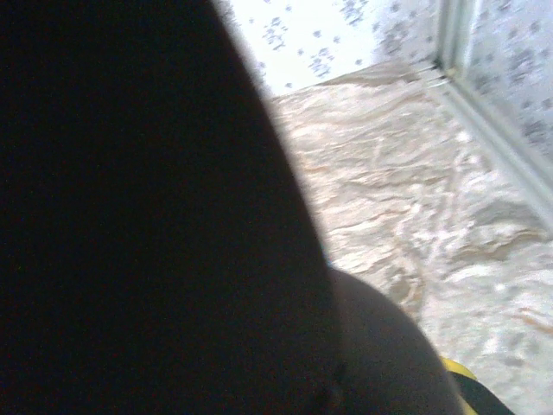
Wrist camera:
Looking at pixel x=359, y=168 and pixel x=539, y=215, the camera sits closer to pixel x=539, y=215.
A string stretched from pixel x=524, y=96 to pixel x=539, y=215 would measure 17.9 centimeters.
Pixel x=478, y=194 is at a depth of 35.8 centimeters.
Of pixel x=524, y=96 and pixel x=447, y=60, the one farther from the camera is pixel x=447, y=60.
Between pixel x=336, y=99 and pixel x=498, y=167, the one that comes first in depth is pixel x=498, y=167.
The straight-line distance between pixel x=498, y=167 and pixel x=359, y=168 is 15.1 centimeters.
